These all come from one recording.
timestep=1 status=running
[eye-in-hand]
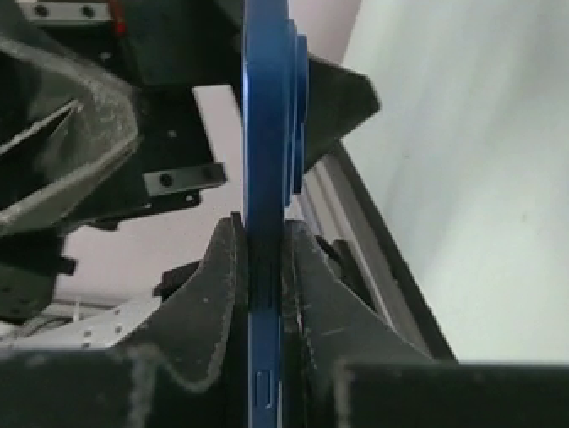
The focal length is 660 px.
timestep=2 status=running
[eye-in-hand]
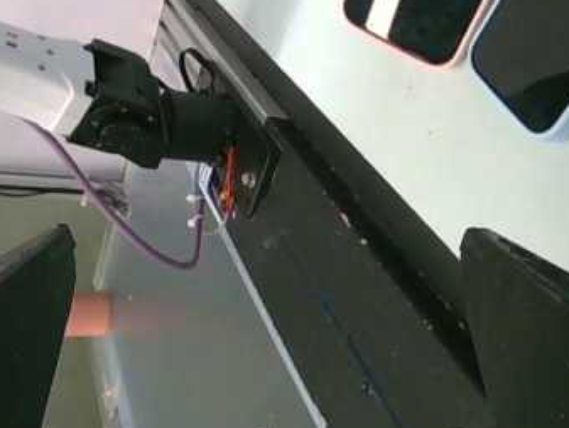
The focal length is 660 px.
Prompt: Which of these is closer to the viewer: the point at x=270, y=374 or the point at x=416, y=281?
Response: The point at x=416, y=281

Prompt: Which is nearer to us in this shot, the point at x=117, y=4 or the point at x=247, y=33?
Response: The point at x=247, y=33

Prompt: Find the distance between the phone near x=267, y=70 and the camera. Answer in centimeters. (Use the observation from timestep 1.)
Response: 10.5cm

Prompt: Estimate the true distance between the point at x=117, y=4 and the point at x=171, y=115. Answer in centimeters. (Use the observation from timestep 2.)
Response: 32.5cm

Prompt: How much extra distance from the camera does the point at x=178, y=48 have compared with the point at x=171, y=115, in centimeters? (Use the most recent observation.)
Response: 20.6cm

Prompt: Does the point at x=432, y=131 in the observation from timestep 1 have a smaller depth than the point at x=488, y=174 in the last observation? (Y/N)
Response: N

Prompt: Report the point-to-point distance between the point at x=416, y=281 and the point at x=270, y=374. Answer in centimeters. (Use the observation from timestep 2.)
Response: 18.2cm

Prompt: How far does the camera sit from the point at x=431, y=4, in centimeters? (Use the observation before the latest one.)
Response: 48.7cm

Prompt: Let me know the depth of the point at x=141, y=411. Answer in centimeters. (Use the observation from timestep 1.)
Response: 3.4cm

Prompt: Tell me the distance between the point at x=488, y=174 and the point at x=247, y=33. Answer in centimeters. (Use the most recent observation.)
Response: 34.3cm

